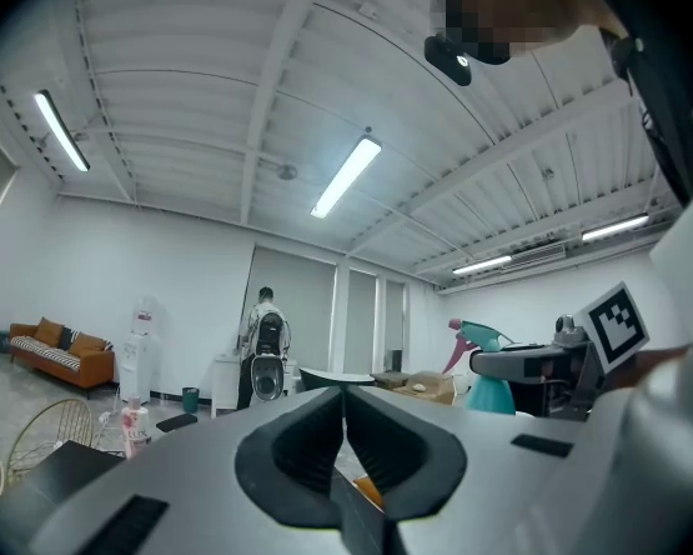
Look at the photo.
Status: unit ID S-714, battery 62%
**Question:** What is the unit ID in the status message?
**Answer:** The unit ID is S-714.

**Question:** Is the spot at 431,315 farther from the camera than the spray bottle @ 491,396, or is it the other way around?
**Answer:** the spot at 431,315

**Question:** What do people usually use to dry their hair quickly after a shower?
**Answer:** A hair dryer

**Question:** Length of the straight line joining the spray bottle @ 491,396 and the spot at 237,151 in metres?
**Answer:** 2.48 m

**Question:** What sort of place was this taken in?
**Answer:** It was taken indoors, in a white-walled room with a high ceiling and strip lights.

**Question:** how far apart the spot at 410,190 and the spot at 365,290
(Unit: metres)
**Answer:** 2.18 m

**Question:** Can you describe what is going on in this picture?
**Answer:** A wide-angle view from low down shows a bright white room with a dark gripper in the foreground. A person wearing a backpack stands near the far wall, and a sofa, a water dispenser and some bottles can be seen around the room. Part of another person shows at the top right, with the face blurred out.

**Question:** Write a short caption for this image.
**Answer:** A fisheye view past a black gripper into a bright, white workspace.

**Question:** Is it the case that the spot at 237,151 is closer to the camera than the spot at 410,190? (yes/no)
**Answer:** yes

